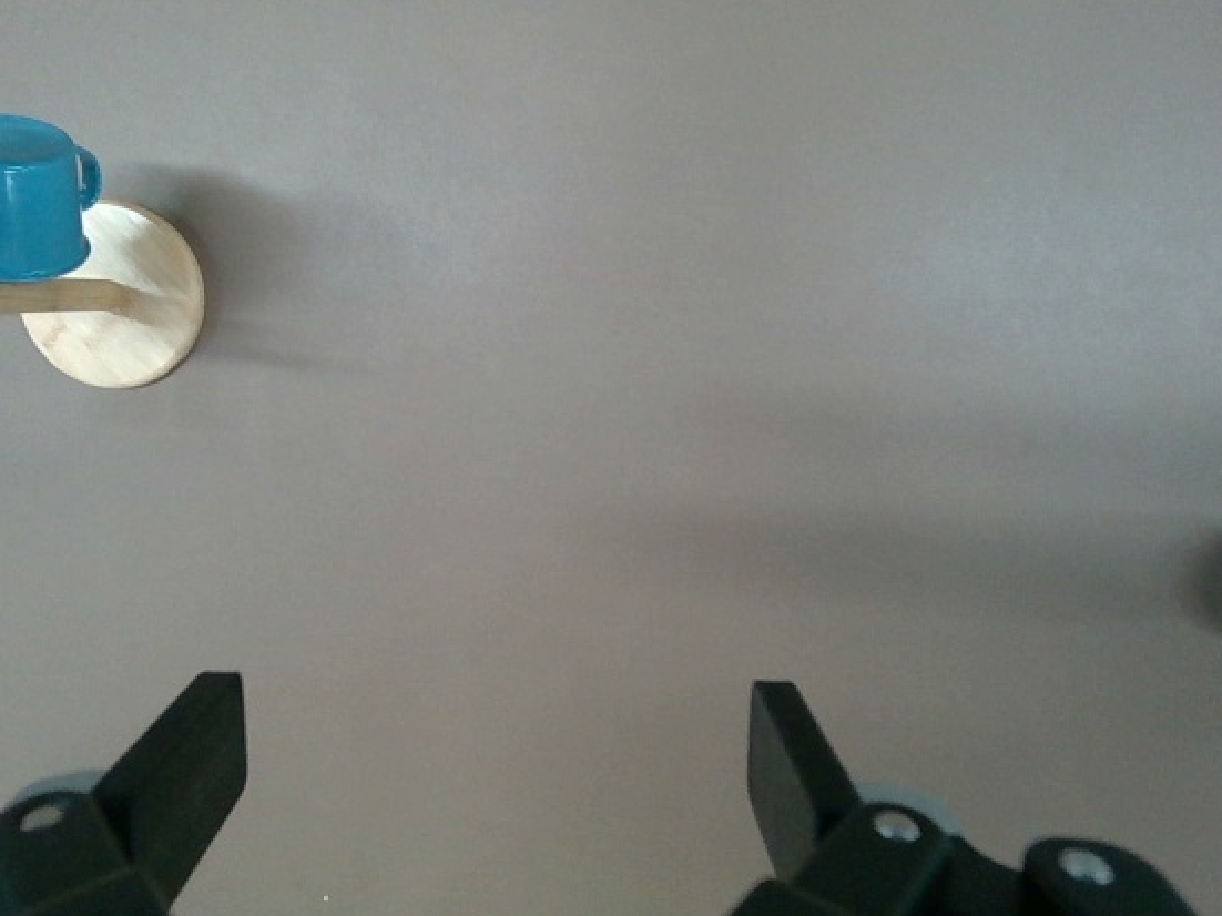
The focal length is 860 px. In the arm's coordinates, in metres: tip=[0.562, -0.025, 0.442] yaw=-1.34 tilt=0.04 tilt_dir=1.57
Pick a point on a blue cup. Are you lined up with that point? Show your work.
Blue cup: pixel (21, 185)
Going straight down, the gripper lands at: (562, 441)
Gap right in the image ≈ -0.280 m
Gap up in the image ≈ 0.159 m
Image right, in the arm's axes = (cos(yaw), sin(yaw)) = (cos(-1.34), sin(-1.34)) = (0.229, -0.973)
Image up, in the arm's axes = (-sin(yaw), cos(yaw)) = (0.973, 0.229)
Move = gap right · image right + gap up · image up = -0.280 · (0.229, -0.973) + 0.159 · (0.973, 0.229) = (0.091, 0.309) m
Target = tip + move = (0.562, -0.025) + (0.091, 0.309) = (0.653, 0.284) m
Distance to move = √(0.091² + 0.309²) = 0.322 m
Lined up (within 0.02 m)? 0.322 ≥ 0.02, so no
